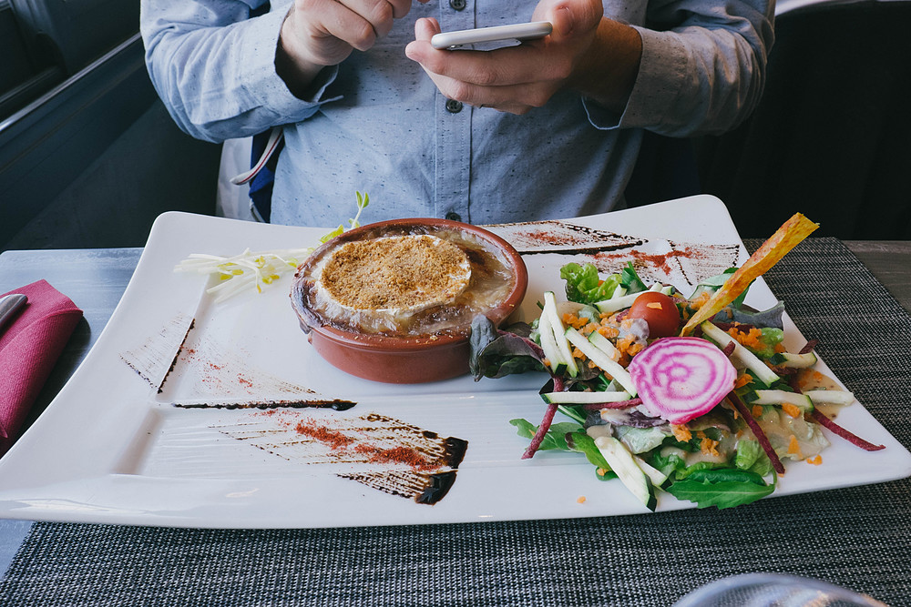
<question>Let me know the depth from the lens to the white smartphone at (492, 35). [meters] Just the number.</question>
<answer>0.683</answer>
